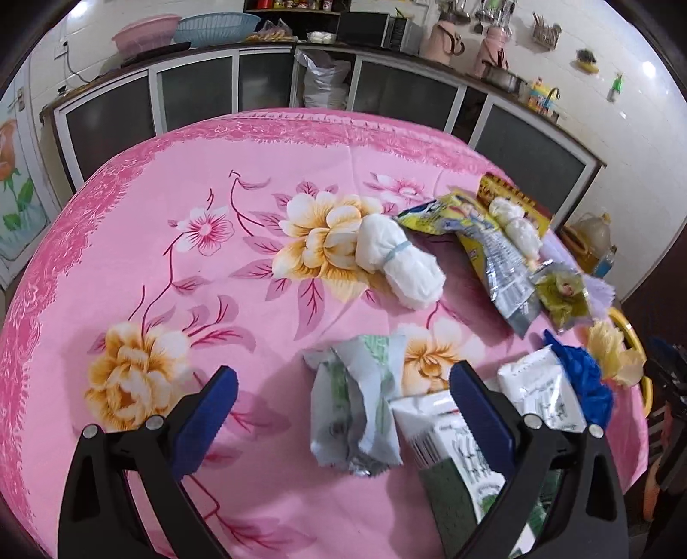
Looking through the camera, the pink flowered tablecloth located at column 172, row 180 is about 10.1 inches away.
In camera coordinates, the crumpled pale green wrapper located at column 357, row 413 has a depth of 4.2 inches.
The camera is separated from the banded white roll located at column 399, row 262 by 7.5 inches.
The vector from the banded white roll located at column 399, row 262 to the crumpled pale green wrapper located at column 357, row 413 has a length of 4.6 inches.
